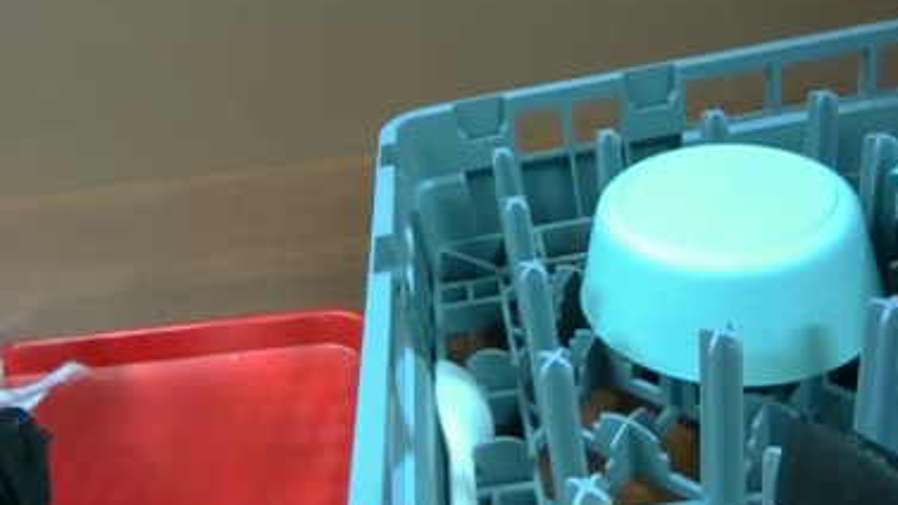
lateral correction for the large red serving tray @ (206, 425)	left
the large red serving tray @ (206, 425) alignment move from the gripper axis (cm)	10 left, 21 down
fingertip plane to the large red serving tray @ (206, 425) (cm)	22
